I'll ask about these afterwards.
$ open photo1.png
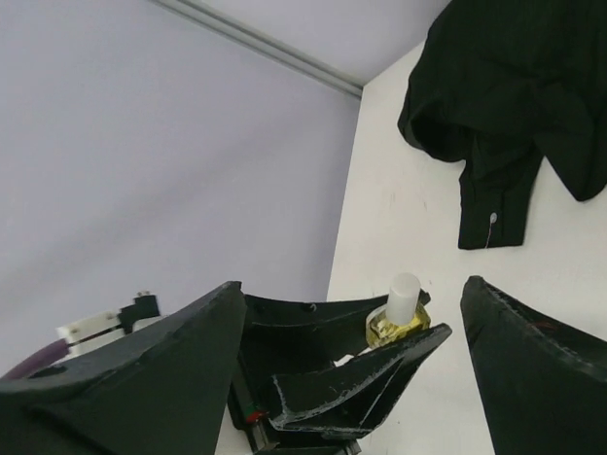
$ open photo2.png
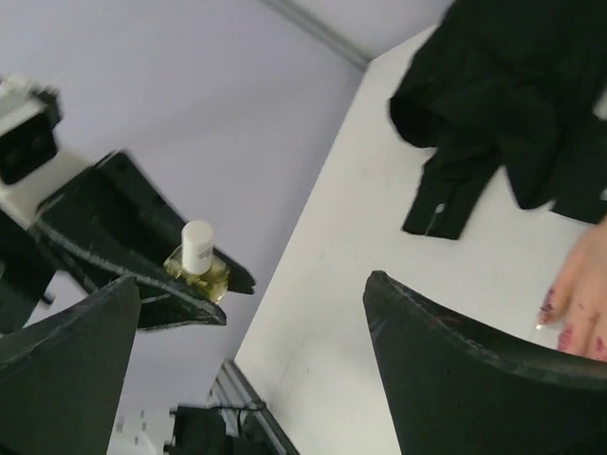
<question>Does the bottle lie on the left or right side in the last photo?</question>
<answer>Left</answer>
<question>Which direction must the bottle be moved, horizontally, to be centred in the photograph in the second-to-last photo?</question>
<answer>Left</answer>
